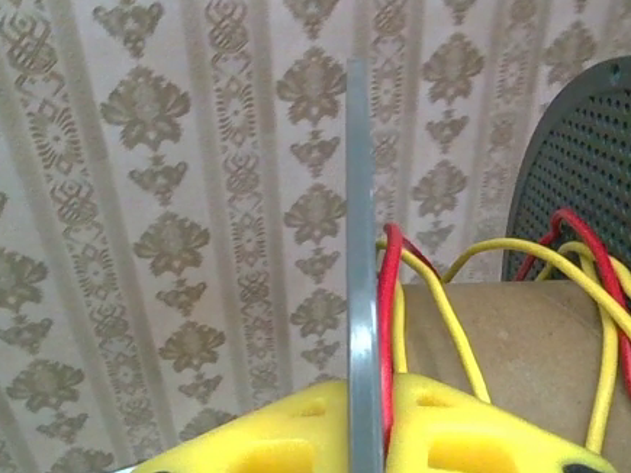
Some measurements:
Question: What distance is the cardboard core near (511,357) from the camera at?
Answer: around 4.4 inches

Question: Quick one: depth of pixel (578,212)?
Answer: around 5.9 inches

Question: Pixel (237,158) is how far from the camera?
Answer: around 20.1 inches

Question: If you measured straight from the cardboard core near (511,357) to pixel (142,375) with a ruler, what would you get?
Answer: around 22.2 inches

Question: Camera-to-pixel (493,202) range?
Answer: around 25.5 inches

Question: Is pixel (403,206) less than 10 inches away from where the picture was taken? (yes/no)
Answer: no

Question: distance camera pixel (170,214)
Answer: around 20.5 inches

